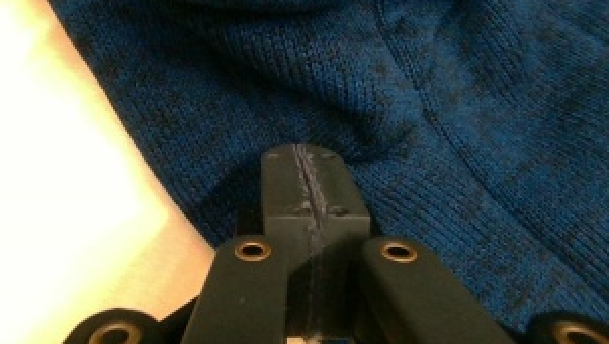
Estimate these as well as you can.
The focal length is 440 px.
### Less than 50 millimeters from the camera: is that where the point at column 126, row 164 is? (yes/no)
no

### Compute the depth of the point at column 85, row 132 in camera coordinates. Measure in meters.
0.109 meters

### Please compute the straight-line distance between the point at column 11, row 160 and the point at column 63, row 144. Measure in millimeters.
13 millimeters

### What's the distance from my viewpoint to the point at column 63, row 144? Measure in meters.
0.107 meters

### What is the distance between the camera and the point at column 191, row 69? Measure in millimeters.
102 millimeters

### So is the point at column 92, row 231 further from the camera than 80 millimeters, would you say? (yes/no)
yes

